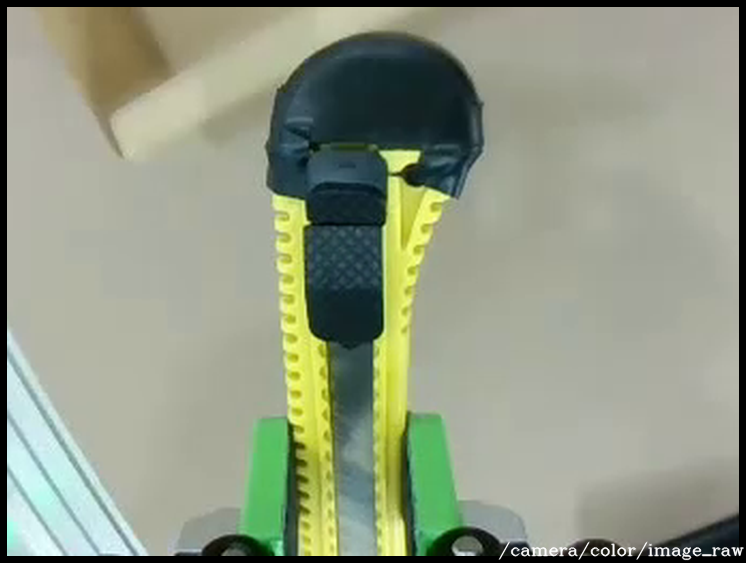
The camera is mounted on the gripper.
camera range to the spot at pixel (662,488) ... 361 millimeters.
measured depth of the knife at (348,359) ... 129 millimeters.
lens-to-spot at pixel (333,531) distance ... 141 millimeters.
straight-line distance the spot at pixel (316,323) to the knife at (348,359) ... 9 millimeters.
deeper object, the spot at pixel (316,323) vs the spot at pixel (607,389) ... The spot at pixel (607,389).
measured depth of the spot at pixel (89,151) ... 322 millimeters.
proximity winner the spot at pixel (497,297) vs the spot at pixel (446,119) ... The spot at pixel (446,119).
